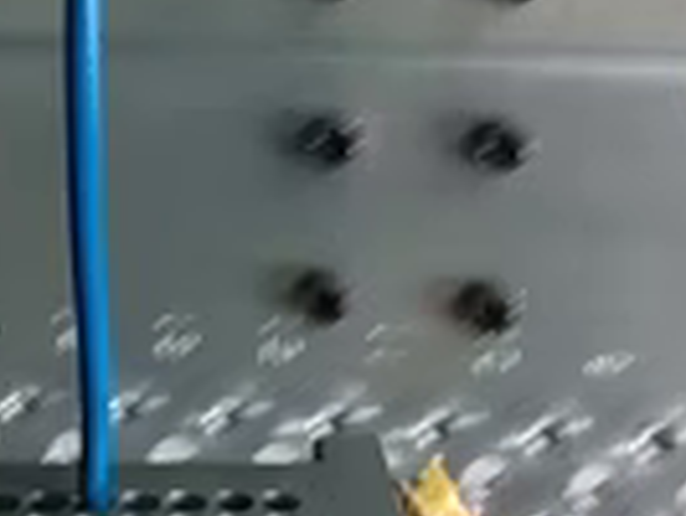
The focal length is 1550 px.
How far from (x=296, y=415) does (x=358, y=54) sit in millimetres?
69

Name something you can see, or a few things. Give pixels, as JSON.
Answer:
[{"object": "blue cable", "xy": [90, 38]}]

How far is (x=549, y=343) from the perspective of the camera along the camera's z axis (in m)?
0.295

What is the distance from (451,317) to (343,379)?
0.91 inches

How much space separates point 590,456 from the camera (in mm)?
300

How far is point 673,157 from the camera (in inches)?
11.31

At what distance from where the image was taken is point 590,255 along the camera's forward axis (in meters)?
0.291

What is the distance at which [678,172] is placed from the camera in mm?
288

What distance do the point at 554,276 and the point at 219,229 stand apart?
62 millimetres

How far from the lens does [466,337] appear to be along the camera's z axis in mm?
294

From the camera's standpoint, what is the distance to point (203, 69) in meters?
0.281

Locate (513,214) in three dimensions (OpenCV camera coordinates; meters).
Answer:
(0.030, -0.008, 0.289)

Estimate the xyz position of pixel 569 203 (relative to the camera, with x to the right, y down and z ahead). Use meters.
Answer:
(0.040, -0.010, 0.289)

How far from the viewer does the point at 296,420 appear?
0.976 ft

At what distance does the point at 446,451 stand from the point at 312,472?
17.4 centimetres
